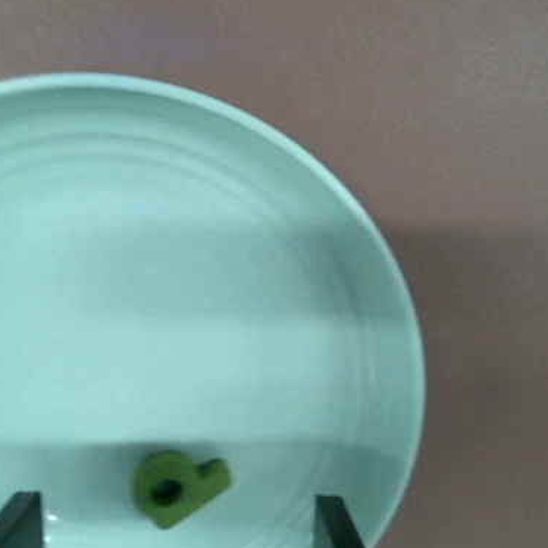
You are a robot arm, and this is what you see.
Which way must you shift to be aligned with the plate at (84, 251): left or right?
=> Left.
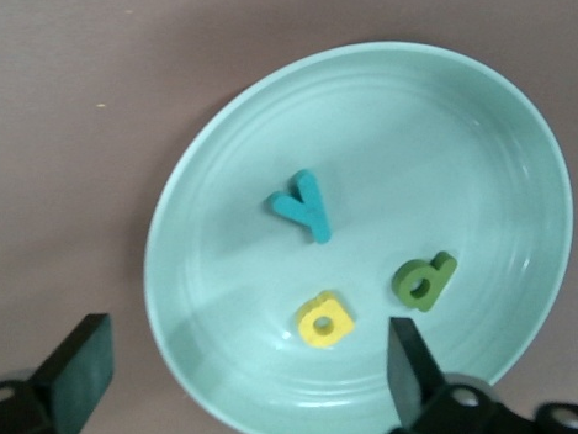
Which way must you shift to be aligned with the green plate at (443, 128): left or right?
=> Right.
